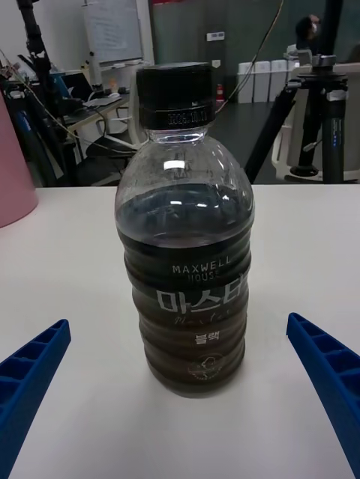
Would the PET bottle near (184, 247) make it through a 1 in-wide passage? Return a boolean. false
